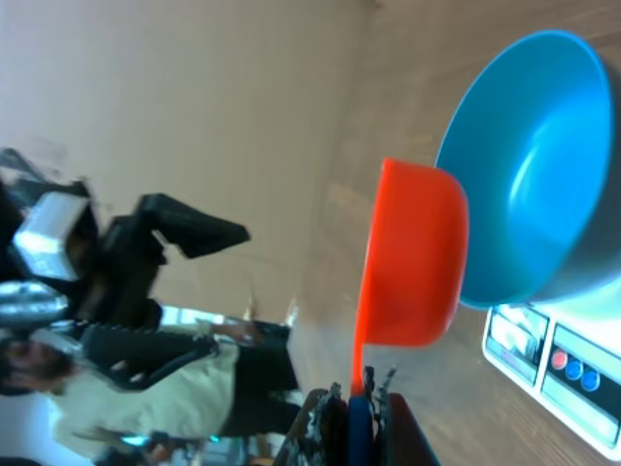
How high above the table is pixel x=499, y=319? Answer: about 0.018 m
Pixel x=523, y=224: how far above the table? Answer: about 0.040 m
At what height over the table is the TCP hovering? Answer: about 0.222 m
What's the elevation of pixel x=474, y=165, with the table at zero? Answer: about 0.076 m
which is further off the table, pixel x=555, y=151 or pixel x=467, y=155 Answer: pixel x=467, y=155
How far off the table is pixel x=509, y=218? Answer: about 0.045 m
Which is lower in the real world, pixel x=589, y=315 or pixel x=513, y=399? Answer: pixel x=513, y=399
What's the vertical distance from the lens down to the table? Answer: about 0.263 m
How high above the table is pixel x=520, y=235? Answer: about 0.042 m
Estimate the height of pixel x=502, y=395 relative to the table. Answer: about 0.000 m
